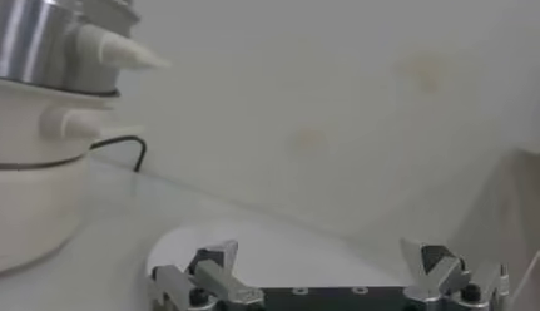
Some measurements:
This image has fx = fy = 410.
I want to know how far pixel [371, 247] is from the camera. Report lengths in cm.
72.7cm.
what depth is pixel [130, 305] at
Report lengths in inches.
About 13.3in.
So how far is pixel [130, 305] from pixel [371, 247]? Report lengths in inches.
19.3in
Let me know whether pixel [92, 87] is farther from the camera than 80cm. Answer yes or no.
No
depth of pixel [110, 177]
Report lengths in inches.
The camera is 25.1in from pixel [110, 177].
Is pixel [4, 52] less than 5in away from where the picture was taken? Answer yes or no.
No
